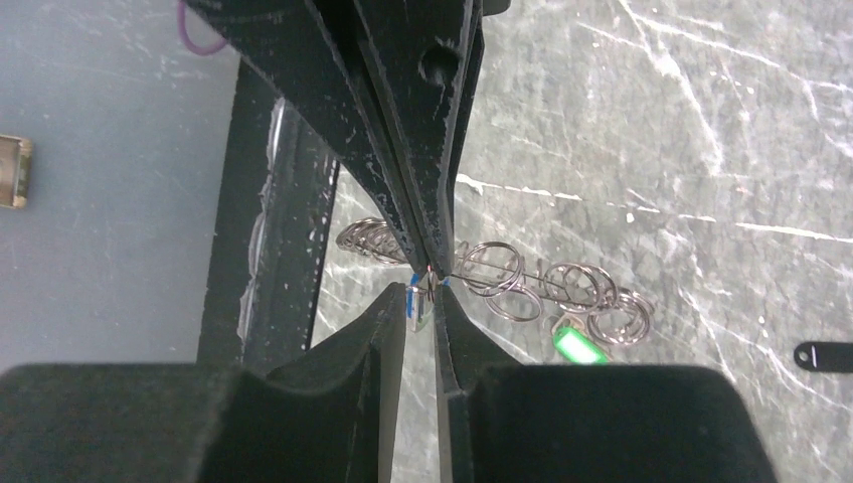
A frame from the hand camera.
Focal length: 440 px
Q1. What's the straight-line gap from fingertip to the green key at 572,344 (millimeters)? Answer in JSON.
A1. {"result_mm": 249}

